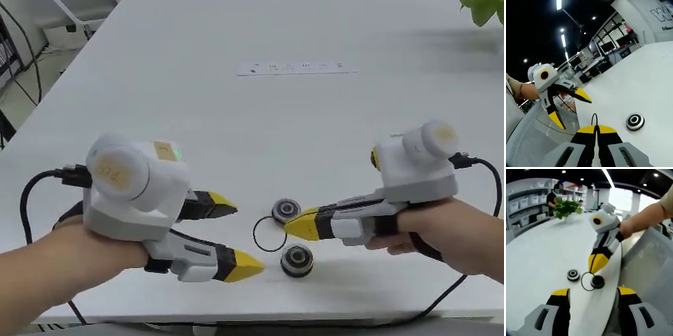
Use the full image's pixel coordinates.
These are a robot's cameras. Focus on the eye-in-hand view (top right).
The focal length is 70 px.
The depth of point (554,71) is 18.7 cm.
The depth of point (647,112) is 12.8 cm.
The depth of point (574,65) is 316.7 cm.
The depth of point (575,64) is 315.7 cm.
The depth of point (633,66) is 37.9 cm.
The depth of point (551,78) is 18.2 cm.
